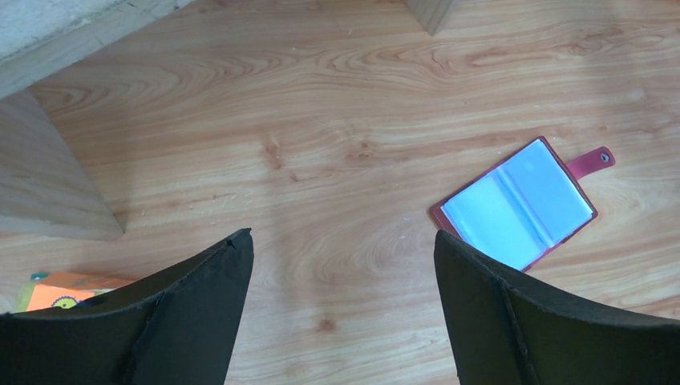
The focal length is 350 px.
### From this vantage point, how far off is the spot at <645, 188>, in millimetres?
380 millimetres.

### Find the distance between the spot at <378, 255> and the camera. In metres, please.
0.334 metres.

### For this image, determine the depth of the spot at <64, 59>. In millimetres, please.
130 millimetres.

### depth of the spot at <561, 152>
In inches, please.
14.8 inches.

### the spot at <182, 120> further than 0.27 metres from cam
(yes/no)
Yes.

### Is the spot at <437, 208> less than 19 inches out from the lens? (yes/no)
Yes.

